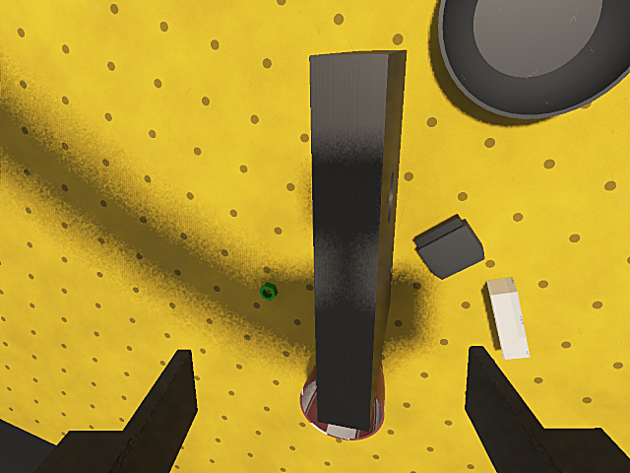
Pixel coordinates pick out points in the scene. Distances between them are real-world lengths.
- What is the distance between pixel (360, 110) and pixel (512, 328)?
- 0.210 m
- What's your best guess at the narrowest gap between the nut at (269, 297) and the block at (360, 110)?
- 0.064 m
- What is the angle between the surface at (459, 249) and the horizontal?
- 0 degrees
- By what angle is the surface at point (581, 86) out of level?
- 56 degrees
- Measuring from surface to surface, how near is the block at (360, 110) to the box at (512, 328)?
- 0.067 m
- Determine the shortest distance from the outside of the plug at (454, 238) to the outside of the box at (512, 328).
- 0.022 m
